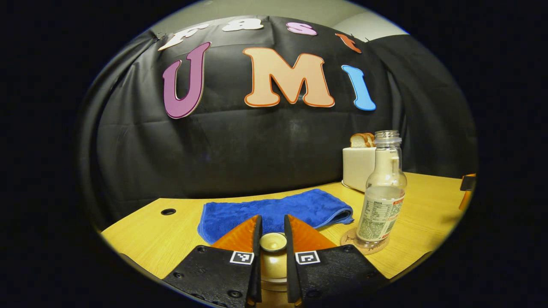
the depth at the pale teacup lid at 273,242 in inches?
About 4.1 inches.
the depth at the blue towel at 274,209 in inches?
About 10.9 inches.
the depth at point 334,172 in inches?
About 19.8 inches.
the depth at point 215,176 in inches?
About 17.1 inches.
the depth at point 302,111 in inches?
About 17.7 inches.
the depth at point 267,82 in inches?
About 16.2 inches.
Could you estimate how far point 209,214 is from the camera in inches?
About 10.3 inches.
What distance separates point 271,104 from the camera in inches?
About 16.7 inches.
